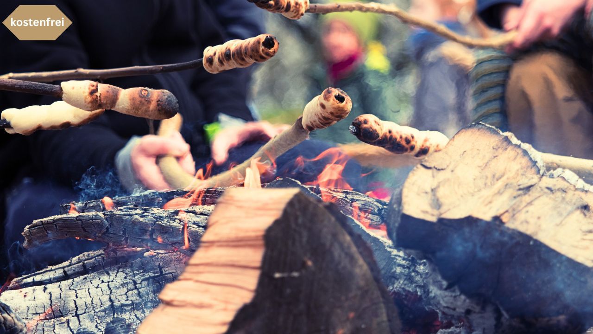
The segment joining the browned bread dough at column 396, row 137 and the split firewood log at column 275, row 273 has a length of 12.4 inches.
Of the two, the browned bread dough at column 396, row 137 and the split firewood log at column 275, row 273, the farther is the browned bread dough.
The real-world distance between the spot at pixel column 525, row 266 and the spot at pixel column 302, row 168 is approximately 20.2 inches.
The spot at pixel column 302, row 168 appears at a camera distance of 50.4 inches.
The direct distance between the spot at pixel column 501, row 153 and the spot at pixel column 66, row 6 works out to 35.9 inches.
